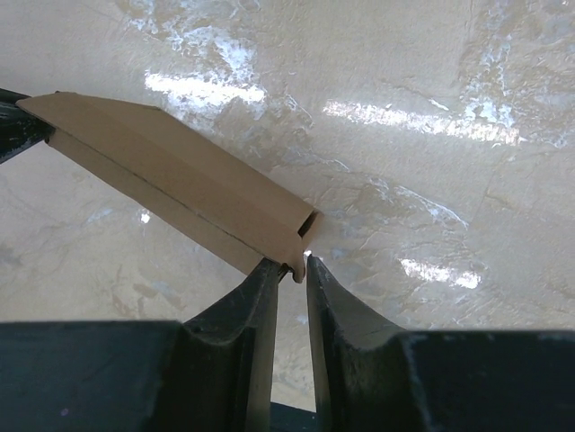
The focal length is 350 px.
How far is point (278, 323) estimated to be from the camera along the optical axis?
25.4 cm

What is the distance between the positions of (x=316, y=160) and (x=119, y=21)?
162 millimetres

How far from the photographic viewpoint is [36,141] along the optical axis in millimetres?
157

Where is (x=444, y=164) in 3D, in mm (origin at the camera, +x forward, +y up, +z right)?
(219, 35, 93)

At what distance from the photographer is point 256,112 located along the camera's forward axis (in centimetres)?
23.1

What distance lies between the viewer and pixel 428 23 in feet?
0.68

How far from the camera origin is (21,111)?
0.469ft

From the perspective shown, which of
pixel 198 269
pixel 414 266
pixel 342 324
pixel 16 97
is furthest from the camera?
pixel 198 269

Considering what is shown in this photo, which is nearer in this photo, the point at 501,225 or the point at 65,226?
the point at 501,225

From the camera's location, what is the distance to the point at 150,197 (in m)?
0.16

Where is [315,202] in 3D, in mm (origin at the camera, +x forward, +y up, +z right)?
(235, 13, 14)

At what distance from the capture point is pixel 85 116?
0.502ft

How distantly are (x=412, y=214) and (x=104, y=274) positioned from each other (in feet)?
0.75

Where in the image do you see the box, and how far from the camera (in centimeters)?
(171,171), 14.9 centimeters

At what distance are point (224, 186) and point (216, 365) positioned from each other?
11.5cm

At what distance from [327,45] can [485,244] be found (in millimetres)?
159

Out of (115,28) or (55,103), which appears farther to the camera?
(115,28)

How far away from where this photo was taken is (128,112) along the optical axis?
182mm
